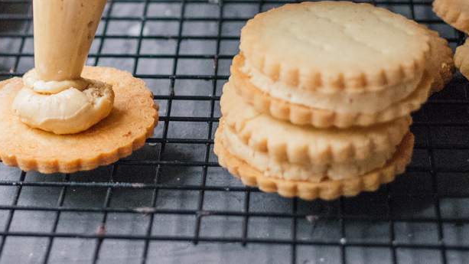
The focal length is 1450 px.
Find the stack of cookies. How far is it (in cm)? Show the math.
Position in the image: (326, 99)
Edges: (219, 161), (434, 34)
Apparent span = √((434 - 219)² + (161 - 34)²) = 250 px
Real span ≈ 7.9 cm
Distance from the camera = focal length × real span / apparent span = 1450 × 7.9 / 250 = 45.8 cm
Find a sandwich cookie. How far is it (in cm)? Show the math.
Position in the image: (307, 153)
Edges: (214, 141), (406, 164)
Apparent span = √((406 - 214)² + (164 - 141)²) = 193 px
Real span ≈ 6.1 cm
Distance from the camera = focal length × real span / apparent span = 1450 × 6.1 / 193 = 45.8 cm
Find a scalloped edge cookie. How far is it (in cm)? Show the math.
Position in the image: (315, 187)
Edges: (220, 164), (403, 171)
Apparent span = √((403 - 220)² + (171 - 164)²) = 183 px
Real span ≈ 5.8 cm
Distance from the camera = focal length × real span / apparent span = 1450 × 5.8 / 183 = 46.0 cm
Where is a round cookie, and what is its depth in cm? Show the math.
Position in the image: (339, 102)
Edges: (237, 92), (418, 107)
Apparent span = √((418 - 237)² + (107 - 92)²) = 182 px
Real span ≈ 5.6 cm
Distance from the camera = focal length × real span / apparent span = 1450 × 5.6 / 182 = 44.6 cm
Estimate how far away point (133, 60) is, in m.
0.57
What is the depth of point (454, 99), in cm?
51.6
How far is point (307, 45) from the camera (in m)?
0.46
